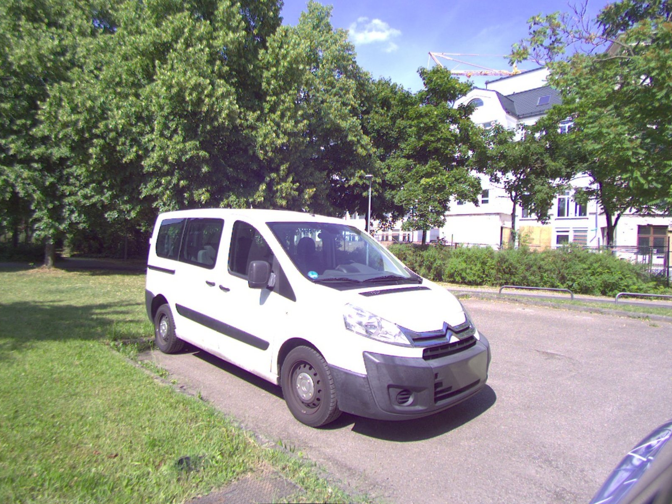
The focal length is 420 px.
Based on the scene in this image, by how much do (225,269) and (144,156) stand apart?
29.6 ft

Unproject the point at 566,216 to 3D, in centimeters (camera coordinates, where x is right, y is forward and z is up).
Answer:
(2499, 4739, 377)

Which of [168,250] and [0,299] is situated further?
[0,299]

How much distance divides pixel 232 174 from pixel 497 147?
11.2m

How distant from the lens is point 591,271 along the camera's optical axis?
1642 cm

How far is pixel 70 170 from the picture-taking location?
549 inches

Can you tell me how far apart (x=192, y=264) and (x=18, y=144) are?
13.4 metres

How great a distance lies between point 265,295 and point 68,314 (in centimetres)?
495

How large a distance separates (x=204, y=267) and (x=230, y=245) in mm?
611

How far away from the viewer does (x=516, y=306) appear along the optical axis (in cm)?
1117

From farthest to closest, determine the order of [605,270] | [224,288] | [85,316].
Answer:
[605,270] → [85,316] → [224,288]

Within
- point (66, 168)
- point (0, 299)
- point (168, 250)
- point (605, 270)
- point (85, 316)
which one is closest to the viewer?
point (168, 250)

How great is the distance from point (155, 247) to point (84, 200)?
1000 cm

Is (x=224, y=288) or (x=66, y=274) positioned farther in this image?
(x=66, y=274)

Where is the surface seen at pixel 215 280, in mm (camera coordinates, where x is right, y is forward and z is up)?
(-1350, 4566, -306)

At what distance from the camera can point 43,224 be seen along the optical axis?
1428 centimetres

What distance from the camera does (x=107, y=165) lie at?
12744mm

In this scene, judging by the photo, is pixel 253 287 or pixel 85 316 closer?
pixel 253 287

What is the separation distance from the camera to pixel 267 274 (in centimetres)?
377

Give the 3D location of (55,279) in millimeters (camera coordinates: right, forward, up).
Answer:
(-9735, 13803, -909)

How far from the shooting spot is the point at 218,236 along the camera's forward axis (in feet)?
15.5

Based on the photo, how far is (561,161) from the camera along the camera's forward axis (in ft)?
57.2

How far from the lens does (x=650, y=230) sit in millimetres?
46302
